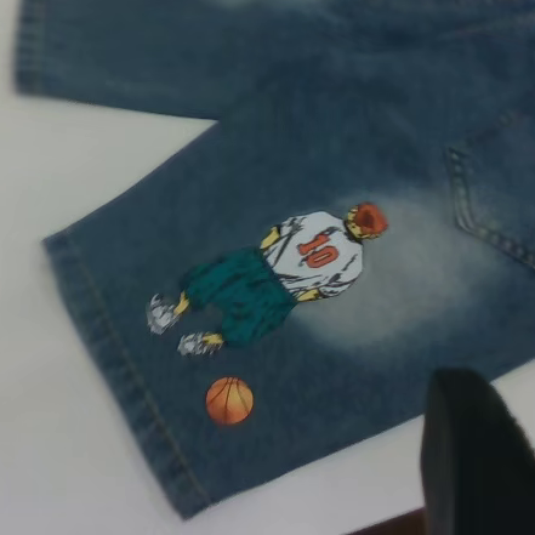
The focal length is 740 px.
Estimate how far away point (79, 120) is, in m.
0.471
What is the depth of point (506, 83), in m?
0.480
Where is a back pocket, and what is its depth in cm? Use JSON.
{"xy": [530, 177], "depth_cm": 46.0}
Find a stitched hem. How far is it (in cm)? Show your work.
Pixel: (182, 487)
Opposite edges: (108, 383), (136, 368)
Span in the image = sqrt((136 - 108)^2 + (383 - 368)^2) = 32 px
Actual span: about 1.7 cm
Depth = focal length * actual span / span in the image = 740 * 1.7 / 32 = 39.3 cm
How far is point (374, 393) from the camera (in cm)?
41.2
